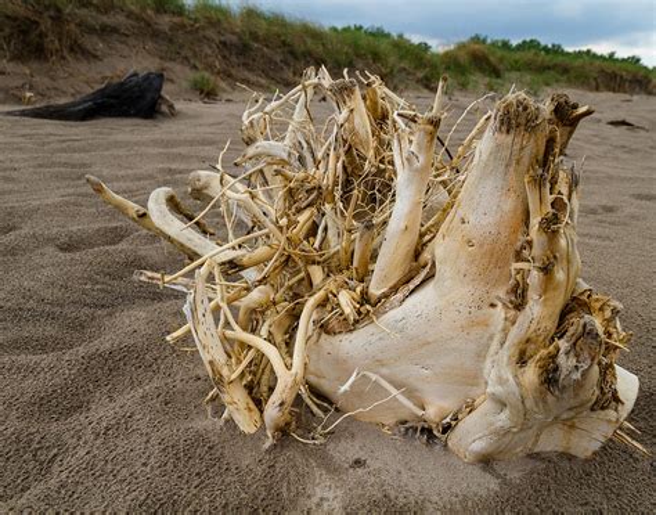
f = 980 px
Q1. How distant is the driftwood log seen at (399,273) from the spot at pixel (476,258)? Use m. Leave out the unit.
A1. 0.16

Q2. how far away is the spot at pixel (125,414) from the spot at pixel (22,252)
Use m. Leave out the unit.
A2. 0.79

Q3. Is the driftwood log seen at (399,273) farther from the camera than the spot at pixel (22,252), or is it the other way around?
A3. spot at pixel (22,252)

